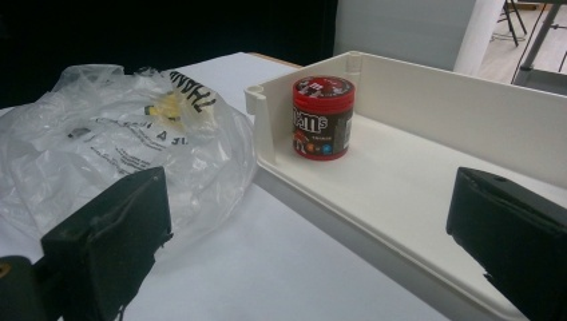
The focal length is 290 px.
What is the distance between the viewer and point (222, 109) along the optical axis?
32.4 cm

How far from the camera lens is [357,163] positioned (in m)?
0.317

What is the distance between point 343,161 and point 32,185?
0.280 metres

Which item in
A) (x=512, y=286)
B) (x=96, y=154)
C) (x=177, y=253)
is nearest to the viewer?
(x=512, y=286)

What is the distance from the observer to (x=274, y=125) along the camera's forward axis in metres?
0.331

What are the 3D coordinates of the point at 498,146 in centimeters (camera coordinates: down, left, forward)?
(-1.5, -23.0, 30.8)

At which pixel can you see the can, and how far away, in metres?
(324, 118), 0.288 metres

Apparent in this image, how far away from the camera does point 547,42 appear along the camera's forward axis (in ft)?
9.370

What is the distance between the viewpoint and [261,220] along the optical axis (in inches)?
9.99

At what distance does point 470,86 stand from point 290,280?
27.4 cm

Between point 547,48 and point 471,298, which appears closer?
point 471,298

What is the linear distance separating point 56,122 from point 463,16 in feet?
5.331

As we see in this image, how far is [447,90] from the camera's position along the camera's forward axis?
32.4 cm

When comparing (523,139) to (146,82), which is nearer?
(523,139)

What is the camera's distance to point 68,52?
89.8 cm

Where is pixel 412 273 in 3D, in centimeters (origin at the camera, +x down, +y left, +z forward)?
(8.3, -9.5, 21.1)

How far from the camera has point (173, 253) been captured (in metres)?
0.224

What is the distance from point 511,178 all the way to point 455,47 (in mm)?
1410
